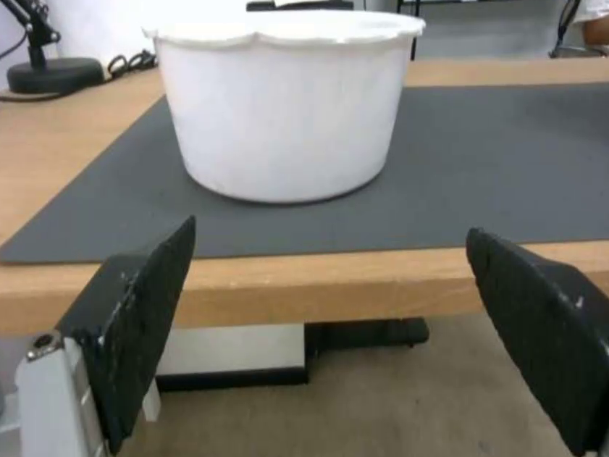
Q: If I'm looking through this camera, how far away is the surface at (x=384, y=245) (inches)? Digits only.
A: 9.0
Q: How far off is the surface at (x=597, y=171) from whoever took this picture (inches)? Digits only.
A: 12.4
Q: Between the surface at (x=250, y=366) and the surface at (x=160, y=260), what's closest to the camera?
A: surface at (x=160, y=260)
